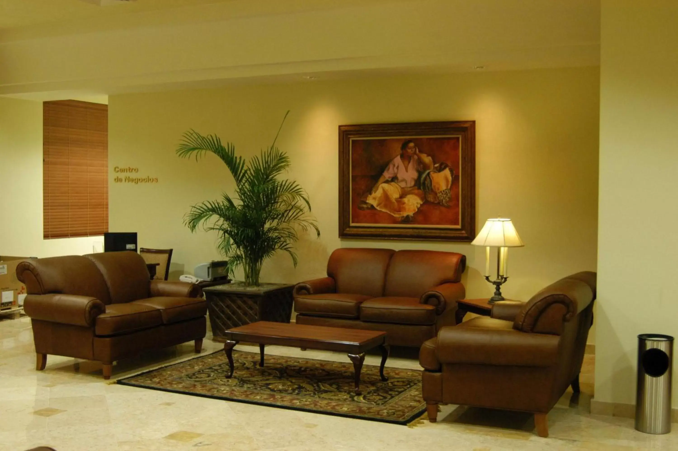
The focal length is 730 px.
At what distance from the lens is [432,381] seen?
5.11m

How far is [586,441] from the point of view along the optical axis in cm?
481

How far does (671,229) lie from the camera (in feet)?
17.1

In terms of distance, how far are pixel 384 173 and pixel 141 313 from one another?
10.5 ft

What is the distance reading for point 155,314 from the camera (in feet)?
22.3

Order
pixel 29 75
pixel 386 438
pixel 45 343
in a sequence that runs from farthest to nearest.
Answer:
pixel 29 75, pixel 45 343, pixel 386 438

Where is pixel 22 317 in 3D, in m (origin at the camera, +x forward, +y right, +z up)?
(9.49, -4.12, -1.19)

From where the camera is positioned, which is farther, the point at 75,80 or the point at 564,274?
the point at 75,80

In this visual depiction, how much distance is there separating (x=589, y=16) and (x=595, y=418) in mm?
3565

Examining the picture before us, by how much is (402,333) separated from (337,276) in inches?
53.9

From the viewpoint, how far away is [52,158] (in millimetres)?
11211

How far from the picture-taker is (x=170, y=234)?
31.9 ft

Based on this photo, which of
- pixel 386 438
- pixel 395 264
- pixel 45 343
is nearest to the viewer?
pixel 386 438

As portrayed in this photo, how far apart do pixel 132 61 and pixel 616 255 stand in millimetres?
6004

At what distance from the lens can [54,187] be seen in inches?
442

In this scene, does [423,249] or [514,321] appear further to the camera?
[423,249]

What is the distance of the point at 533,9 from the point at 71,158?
7.78 metres

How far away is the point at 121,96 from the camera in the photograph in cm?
992

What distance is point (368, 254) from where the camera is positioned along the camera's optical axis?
8.15 meters

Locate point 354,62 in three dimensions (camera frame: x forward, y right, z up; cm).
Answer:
(761, 16, 169)

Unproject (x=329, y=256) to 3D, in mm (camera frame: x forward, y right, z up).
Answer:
(8742, -118, -372)

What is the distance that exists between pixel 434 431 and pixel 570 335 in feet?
3.86
